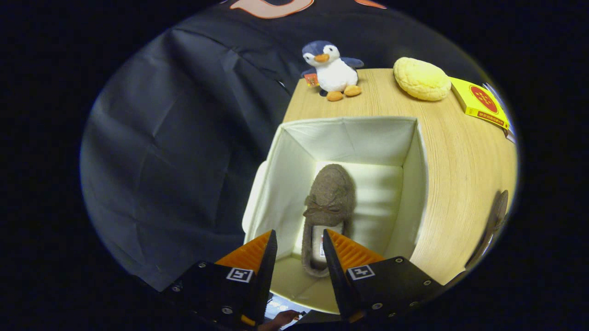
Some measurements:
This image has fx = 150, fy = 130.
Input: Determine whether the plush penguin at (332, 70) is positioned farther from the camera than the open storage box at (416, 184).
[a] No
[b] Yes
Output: b
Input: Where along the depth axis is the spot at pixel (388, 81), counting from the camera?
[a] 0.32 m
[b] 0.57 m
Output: a
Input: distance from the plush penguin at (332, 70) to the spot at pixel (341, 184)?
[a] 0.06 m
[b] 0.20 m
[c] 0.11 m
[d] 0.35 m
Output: d
